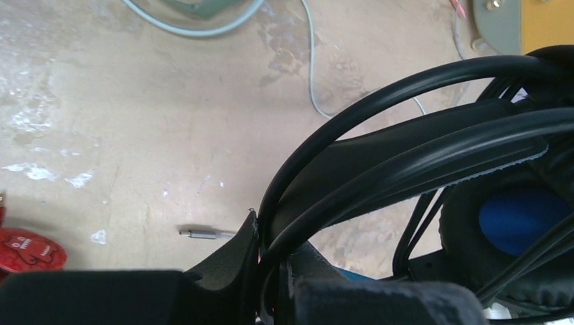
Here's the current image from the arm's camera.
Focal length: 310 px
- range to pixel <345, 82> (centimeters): 48
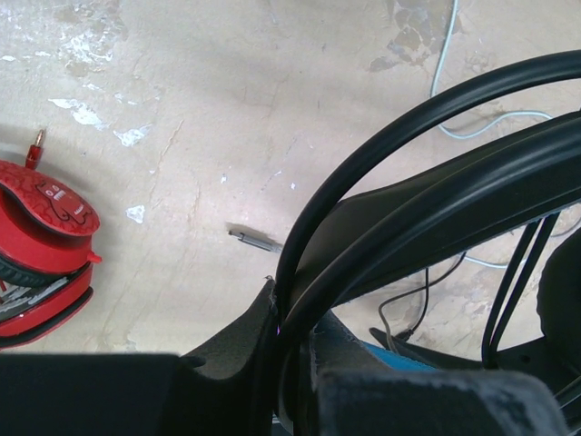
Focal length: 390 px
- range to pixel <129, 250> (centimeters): 38
